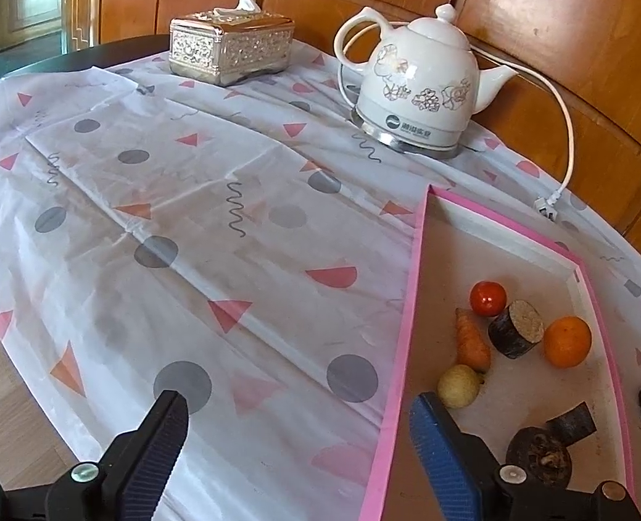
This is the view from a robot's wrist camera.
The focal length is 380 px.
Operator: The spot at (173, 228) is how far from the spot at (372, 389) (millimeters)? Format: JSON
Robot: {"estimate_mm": 174}
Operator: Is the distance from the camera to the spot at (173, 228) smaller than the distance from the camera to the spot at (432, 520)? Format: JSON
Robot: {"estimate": false}
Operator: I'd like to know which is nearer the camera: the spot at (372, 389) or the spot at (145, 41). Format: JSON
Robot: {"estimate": "spot at (372, 389)"}
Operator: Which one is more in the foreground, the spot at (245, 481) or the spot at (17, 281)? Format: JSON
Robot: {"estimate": "spot at (245, 481)"}
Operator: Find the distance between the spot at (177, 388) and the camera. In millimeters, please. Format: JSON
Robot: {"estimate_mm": 175}
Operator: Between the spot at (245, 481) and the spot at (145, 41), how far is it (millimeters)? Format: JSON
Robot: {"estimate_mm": 796}
